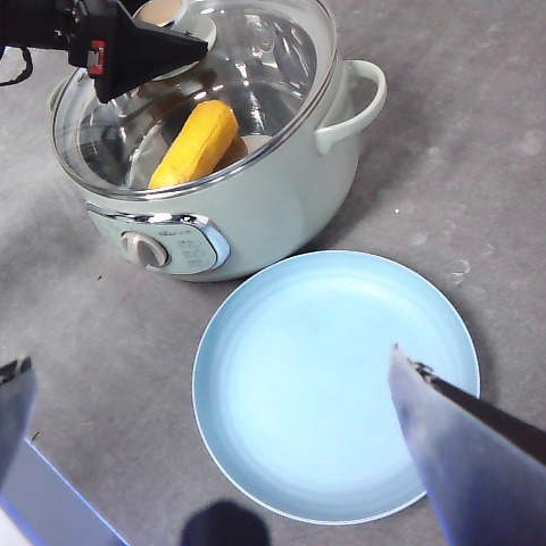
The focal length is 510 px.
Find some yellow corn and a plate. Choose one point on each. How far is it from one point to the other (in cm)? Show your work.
Yellow corn: at (195, 141), depth ≈ 44.4 cm
Plate: at (333, 381), depth ≈ 37.7 cm
Difference across the image ≈ 22.0 cm
Depth difference = 44.4 − 37.7 = 6.7 cm
Straight-line distance = √(difference across the image² + depth difference²) = √(22.0² + 6.7²) = 23.0 cm
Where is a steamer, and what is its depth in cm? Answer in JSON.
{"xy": [242, 217], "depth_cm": 37.4}
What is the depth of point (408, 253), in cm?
41.9
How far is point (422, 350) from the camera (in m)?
0.367
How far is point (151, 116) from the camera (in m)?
0.509
